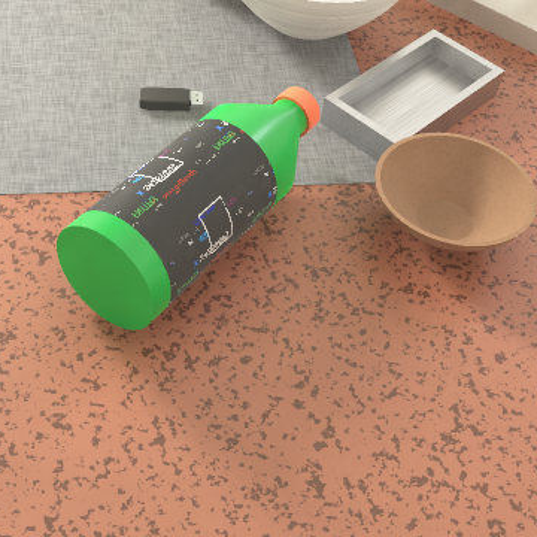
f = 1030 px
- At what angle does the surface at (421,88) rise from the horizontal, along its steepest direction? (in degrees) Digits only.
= 0
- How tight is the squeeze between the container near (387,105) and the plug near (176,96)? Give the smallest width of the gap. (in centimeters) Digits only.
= 8
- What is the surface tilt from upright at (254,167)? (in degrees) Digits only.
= 46
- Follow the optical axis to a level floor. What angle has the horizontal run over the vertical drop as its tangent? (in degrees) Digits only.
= 42
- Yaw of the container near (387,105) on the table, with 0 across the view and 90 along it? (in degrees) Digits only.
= 47
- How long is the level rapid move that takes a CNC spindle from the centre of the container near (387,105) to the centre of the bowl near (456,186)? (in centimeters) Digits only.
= 11
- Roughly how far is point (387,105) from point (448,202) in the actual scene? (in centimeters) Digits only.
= 10
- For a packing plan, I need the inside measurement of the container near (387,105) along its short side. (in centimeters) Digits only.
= 5
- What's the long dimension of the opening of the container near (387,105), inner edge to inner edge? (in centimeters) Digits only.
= 11
